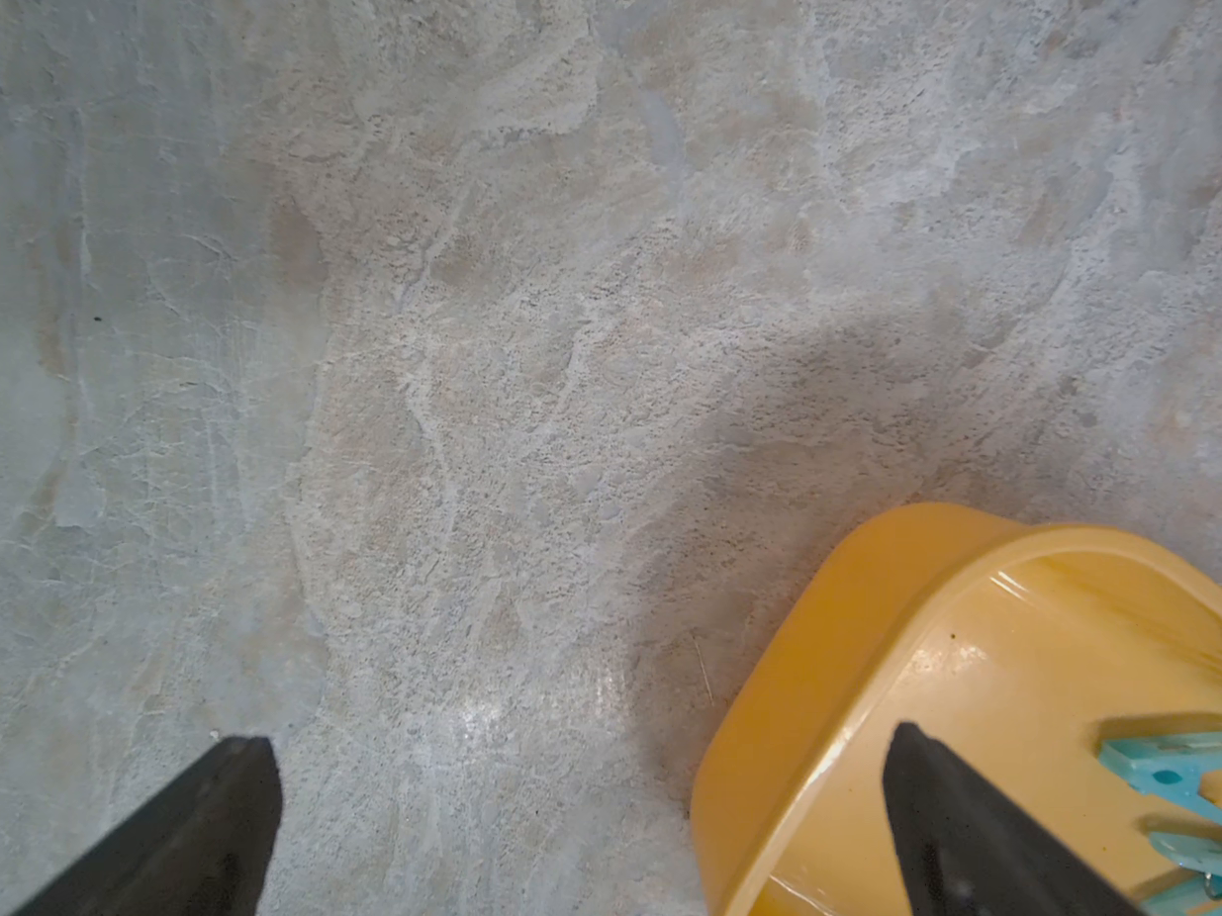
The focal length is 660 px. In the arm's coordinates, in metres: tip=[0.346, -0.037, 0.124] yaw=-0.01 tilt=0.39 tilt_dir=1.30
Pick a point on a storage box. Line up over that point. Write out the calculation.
Storage box: at (995, 634)
Spot straight below the gripper: (551, 518)
Offset right in the image ≈ 0.146 m
Offset up in the image ≈ -0.041 m
Image right, in the arm's axes = (cos(yaw), sin(yaw)) = (cos(-0.01), sin(-0.01)) = (1.000, -0.010)
Image up, in the arm's axes = (-sin(yaw), cos(yaw)) = (0.010, 1.000)
Move = offset right * image right + offset up * image up = 0.146 * (1.000, -0.010) + (-0.041) * (0.010, 1.000) = (0.146, -0.042) m
Goal = tip + move = (0.346, -0.037) + (0.146, -0.042) = (0.492, -0.079) m
Distance to move = sqrt(0.146^2 + (-0.042)^2) = 0.152 m
Already lined up (within 0.02 m)? 0.152 >= 0.02, so no
